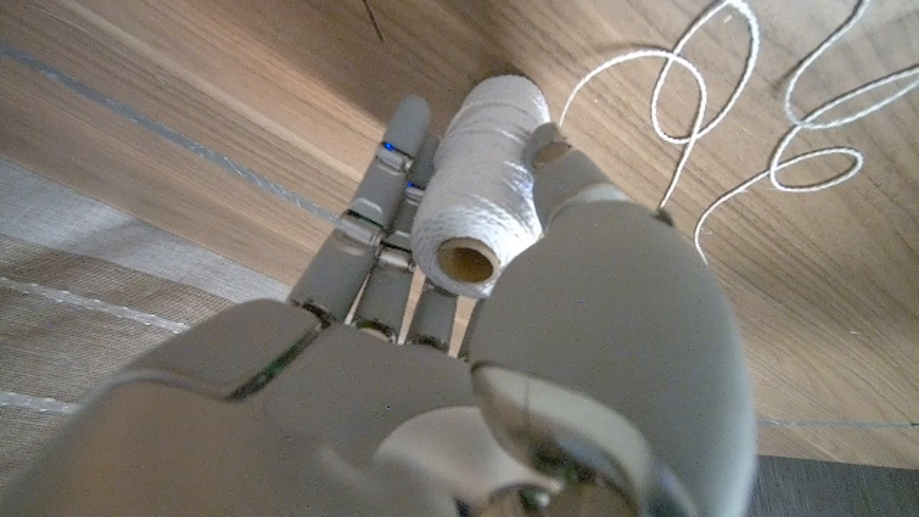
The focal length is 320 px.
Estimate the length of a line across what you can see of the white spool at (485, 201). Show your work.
Physical size ≈ 10.0 cm
Opposite edges: (457, 293), (525, 78)
Size in pixels = √((525 − 457)² + (293 − 78)²) = 225 px
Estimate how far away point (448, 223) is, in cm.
10.5
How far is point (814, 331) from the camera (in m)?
0.27
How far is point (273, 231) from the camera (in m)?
0.36
